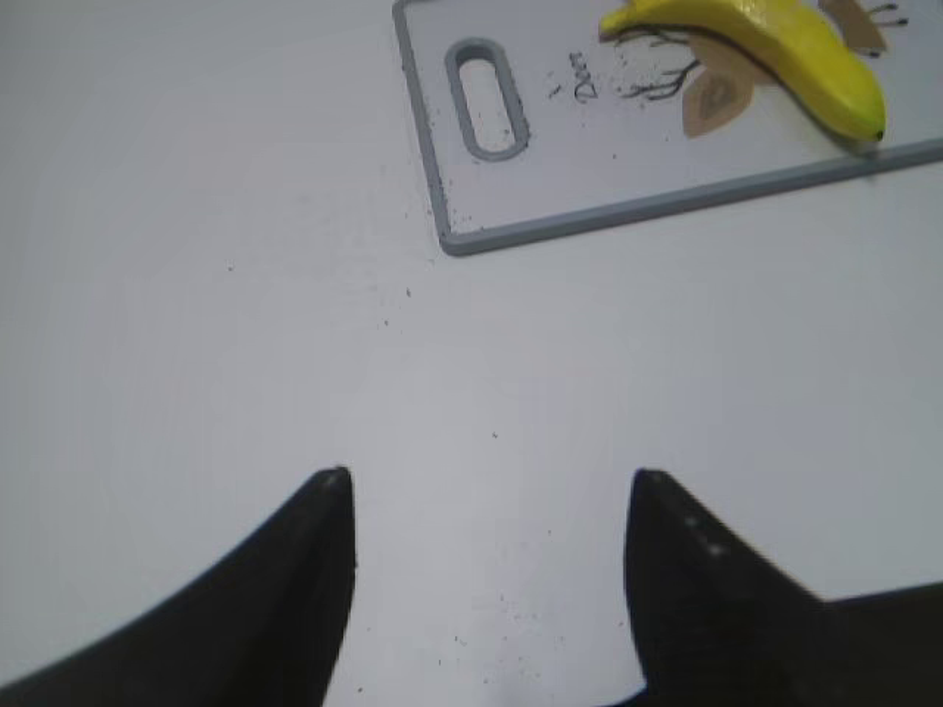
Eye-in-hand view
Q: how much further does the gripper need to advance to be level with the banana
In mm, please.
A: Depth-wise, along the approach, the banana lies in front of the fingers by 370 mm.
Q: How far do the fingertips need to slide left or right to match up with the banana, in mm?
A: For the fingers to line up with the banana, the hand should shift 180 mm right.
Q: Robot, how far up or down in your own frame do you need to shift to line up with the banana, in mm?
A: Aligning the fingers with the banana, as seen in the wrist camera, takes a vertical move of 86 mm up.
